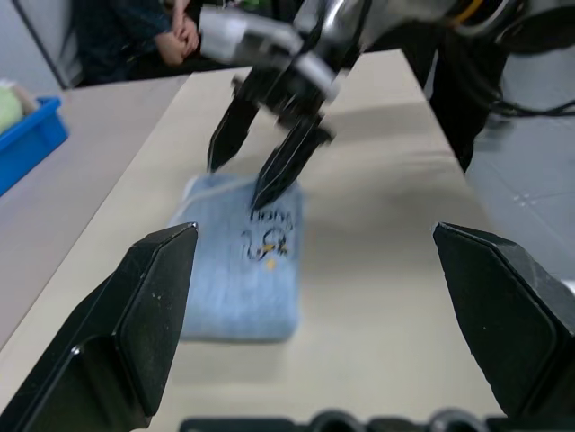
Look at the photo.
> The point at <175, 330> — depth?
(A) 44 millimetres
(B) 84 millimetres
B
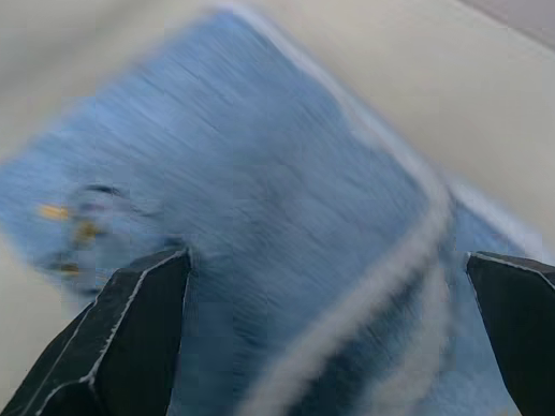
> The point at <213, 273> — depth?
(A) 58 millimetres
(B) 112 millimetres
B
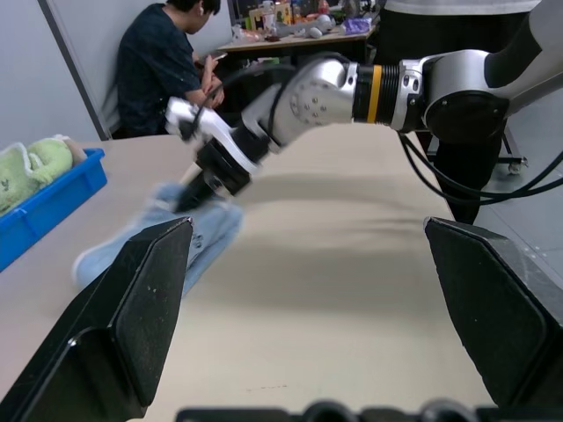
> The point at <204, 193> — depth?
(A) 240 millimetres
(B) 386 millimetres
B
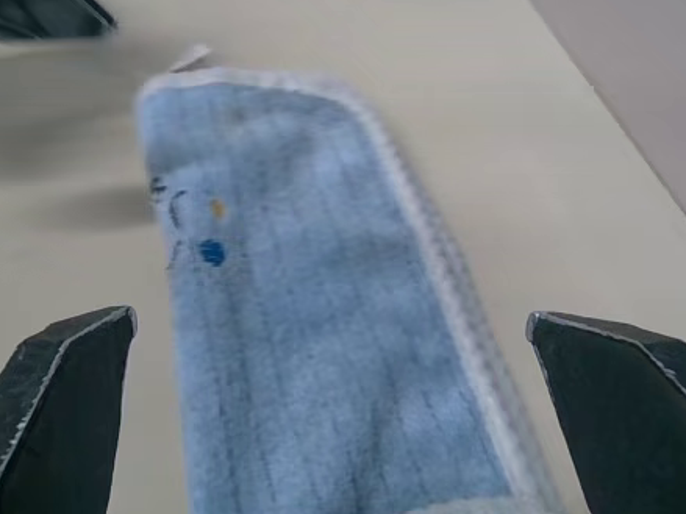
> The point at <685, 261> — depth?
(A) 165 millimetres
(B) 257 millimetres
B
